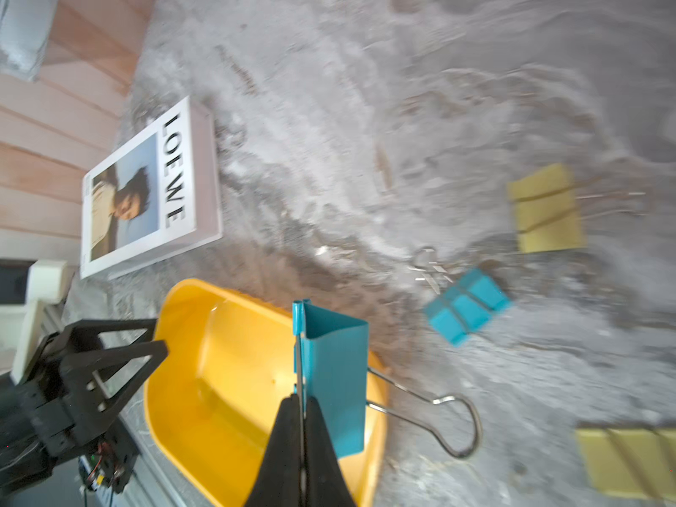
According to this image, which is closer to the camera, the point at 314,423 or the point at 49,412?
the point at 314,423

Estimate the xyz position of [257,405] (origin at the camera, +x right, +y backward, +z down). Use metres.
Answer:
(-0.088, -0.299, 0.153)

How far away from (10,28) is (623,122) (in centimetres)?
67.5

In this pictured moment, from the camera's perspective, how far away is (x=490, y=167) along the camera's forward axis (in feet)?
0.795

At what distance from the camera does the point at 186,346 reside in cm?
31.3

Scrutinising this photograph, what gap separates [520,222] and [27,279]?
1.276 feet

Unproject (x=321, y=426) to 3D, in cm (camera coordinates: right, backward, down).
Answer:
(-0.5, -7.8, 4.4)

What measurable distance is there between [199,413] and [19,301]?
0.203 metres

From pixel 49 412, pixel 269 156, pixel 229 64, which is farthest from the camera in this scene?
pixel 229 64

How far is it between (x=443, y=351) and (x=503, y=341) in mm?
42

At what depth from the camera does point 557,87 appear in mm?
231

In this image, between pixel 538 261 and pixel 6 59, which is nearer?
pixel 538 261

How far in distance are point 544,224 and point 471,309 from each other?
7.6 centimetres

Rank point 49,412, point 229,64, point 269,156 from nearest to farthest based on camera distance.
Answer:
point 49,412 < point 269,156 < point 229,64

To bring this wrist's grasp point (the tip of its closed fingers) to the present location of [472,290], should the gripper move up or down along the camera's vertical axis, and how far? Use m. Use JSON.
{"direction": "up", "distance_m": 0.025}

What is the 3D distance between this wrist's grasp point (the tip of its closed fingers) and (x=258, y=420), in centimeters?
24.5

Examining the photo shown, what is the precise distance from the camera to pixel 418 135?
26.5cm

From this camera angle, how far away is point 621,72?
8.60 inches

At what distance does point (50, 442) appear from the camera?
0.199 meters

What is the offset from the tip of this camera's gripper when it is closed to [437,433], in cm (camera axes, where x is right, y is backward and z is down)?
(8.9, -14.2, 8.2)

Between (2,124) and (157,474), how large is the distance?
58.2 cm

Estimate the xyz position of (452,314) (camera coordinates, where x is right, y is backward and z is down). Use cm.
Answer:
(8.4, -22.7, 4.2)

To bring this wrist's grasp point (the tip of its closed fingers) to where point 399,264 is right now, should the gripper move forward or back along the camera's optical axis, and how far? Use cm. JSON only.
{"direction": "forward", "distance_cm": 16.6}

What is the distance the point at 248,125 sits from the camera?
345 millimetres

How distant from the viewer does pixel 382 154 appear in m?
0.276

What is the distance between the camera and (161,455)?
13.72 inches
